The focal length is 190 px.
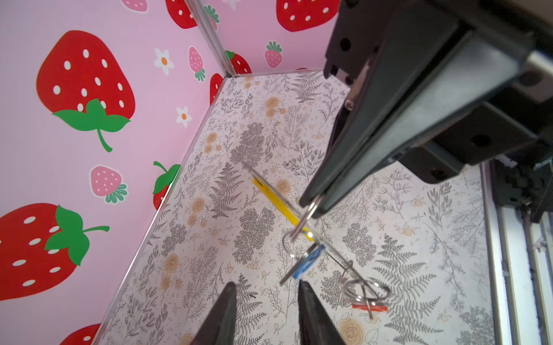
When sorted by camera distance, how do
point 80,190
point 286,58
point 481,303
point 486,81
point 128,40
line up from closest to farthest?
1. point 486,81
2. point 481,303
3. point 80,190
4. point 128,40
5. point 286,58

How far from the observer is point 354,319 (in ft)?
1.08

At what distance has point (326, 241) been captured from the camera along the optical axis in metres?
0.39

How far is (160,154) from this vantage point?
57.9 centimetres

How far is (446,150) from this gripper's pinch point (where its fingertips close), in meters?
0.12

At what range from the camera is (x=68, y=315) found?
428mm

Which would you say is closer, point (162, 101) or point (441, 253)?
point (441, 253)

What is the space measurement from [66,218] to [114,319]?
0.25 metres

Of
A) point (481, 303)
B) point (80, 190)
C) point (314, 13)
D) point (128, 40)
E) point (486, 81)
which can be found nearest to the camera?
point (486, 81)

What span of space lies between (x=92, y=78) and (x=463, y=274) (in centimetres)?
78.3

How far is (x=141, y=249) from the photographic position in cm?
53.5

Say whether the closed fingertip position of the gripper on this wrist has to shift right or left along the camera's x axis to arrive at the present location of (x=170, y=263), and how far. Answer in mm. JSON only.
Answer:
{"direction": "left", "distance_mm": 242}

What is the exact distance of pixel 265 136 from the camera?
1.835 feet

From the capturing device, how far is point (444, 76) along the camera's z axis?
0.217 feet

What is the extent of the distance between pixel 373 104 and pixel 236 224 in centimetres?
43.5

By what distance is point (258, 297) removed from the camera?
1.270ft

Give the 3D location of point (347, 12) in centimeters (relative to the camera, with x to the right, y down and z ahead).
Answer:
(3.8, -7.5, 9.2)

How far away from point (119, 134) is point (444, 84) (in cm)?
59.7

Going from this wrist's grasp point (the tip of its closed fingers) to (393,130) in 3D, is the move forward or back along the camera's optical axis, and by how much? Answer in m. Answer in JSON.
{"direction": "back", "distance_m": 0.025}

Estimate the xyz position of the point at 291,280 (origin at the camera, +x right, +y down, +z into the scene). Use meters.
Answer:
(0.047, 0.183, 0.380)

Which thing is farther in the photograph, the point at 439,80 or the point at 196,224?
the point at 196,224

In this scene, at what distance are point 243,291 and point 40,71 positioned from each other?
0.55m

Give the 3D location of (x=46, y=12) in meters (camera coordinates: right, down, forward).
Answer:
(-0.399, -0.287, 0.349)

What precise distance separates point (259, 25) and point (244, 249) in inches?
24.54

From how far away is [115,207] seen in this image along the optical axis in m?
0.49

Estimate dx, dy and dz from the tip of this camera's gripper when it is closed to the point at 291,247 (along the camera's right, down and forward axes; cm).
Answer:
(4.9, 8.0, 31.4)

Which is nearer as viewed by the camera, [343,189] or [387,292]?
[343,189]
